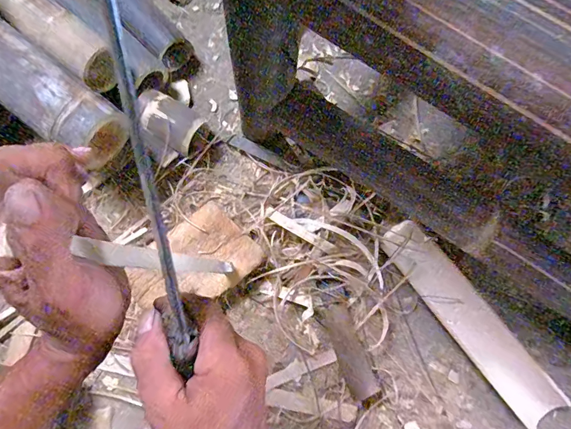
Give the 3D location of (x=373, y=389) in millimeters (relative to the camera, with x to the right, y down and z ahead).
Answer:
(119, 236, 524)

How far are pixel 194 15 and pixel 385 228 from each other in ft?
1.546

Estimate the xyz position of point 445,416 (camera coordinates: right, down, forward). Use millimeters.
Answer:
(213, 269, 518)

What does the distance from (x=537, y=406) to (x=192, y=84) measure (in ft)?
2.197

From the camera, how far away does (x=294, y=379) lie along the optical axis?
1.711ft

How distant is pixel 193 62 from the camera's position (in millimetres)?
610

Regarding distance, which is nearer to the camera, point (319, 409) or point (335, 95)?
point (319, 409)

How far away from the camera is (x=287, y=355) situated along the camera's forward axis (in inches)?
20.69

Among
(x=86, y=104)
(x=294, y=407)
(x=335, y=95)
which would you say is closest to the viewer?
(x=86, y=104)

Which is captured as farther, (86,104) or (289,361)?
(289,361)

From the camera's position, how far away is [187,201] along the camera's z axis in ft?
1.844

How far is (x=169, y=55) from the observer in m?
0.579

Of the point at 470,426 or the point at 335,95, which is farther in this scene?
the point at 335,95

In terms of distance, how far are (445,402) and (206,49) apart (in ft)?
2.070

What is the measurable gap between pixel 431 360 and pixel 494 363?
84mm

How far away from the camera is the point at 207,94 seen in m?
0.612

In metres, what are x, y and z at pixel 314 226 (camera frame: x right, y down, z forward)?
(0.041, 0.016, 0.547)

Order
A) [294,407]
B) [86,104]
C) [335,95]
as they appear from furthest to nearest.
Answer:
[335,95] > [294,407] > [86,104]

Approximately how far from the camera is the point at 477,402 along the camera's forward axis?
1.709 feet

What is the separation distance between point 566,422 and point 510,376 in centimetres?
9.9

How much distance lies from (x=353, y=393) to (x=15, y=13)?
2.168 ft

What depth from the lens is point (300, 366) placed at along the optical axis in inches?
20.70

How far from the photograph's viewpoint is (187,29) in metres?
0.639
